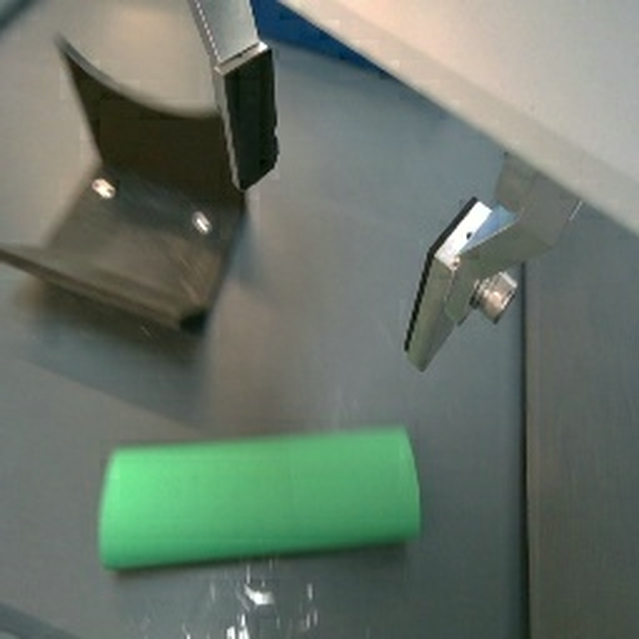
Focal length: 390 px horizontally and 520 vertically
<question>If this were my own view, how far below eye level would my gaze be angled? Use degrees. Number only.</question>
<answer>57</answer>
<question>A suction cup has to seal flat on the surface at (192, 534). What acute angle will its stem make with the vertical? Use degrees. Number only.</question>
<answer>33</answer>
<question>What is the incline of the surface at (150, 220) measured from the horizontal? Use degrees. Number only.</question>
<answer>1</answer>
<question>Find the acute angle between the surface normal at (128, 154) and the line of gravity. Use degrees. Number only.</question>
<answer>88</answer>
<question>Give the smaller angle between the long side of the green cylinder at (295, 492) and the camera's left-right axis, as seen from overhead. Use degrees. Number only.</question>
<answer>5</answer>
